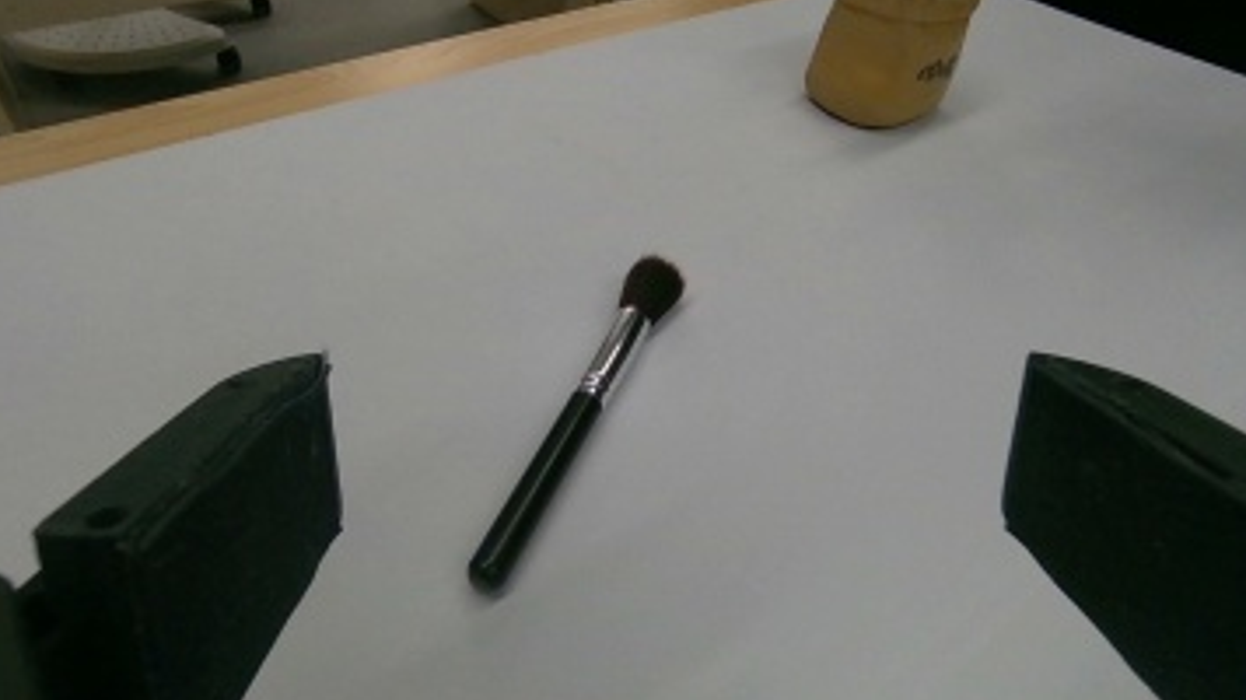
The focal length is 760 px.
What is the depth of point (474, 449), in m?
0.253
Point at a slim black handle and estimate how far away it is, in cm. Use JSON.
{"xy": [491, 568], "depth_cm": 21.3}
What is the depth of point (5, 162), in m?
0.401
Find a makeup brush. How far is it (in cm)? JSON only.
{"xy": [656, 281], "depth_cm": 29.7}
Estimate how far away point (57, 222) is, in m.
0.333
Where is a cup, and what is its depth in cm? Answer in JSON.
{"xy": [887, 54], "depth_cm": 39.9}
